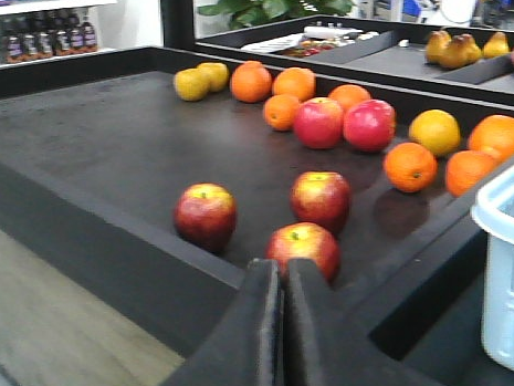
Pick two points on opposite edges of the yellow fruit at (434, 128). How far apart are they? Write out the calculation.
Physical size ≈ 8.7 cm
Edges: (416, 117), (459, 145)
Size in pixels = √((459 − 416)² + (145 − 117)²) = 51 px
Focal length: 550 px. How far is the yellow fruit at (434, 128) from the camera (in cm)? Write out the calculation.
Distance from the camera = focal length × physical size ÷ size in pixels = 550 × 8.7 ÷ 51 = 93.8 cm
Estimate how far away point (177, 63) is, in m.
1.568
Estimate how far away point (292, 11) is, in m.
2.988
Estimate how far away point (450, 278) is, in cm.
53.7
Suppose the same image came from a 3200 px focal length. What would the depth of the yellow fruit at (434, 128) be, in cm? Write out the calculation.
Distance from the camera = focal length × physical size ÷ size in pixels = 3200 × 8.7 ÷ 51 = 545.9 cm
